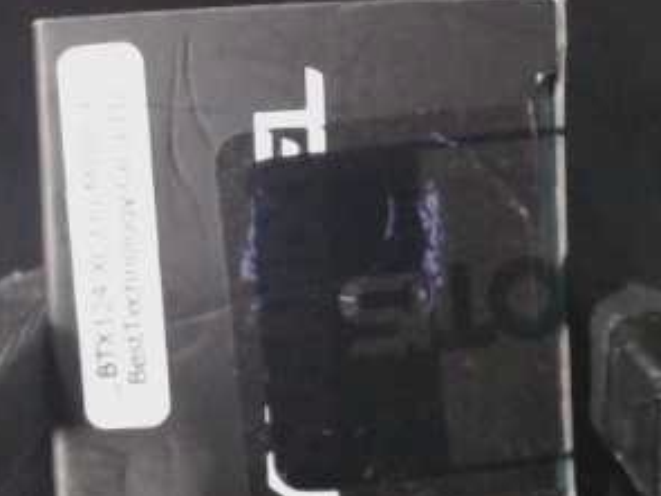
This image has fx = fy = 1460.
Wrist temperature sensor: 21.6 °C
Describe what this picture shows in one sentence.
A dark, box-like package with a white sticker and some large white lettering is seen close up, with dark shapes at the edges of the view.

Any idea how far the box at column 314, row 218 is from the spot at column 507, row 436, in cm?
~2.5 cm

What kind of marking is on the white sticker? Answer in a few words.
Faint printed text

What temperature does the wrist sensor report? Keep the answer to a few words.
21.6 °C

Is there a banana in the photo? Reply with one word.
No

